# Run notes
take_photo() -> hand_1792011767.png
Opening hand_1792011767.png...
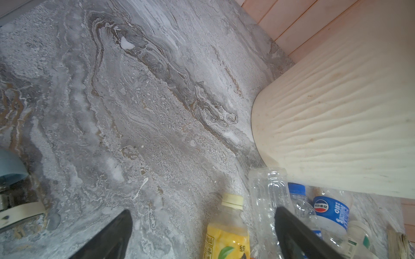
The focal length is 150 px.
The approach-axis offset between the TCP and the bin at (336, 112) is 10 centimeters.
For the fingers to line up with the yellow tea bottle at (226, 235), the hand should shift 3 centimeters to the right.
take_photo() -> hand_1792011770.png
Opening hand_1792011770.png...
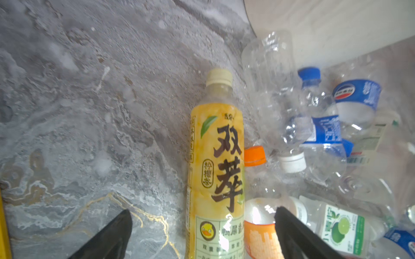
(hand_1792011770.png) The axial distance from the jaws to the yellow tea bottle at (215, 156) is 5 centimeters.
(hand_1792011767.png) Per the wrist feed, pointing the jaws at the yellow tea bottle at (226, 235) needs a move down.
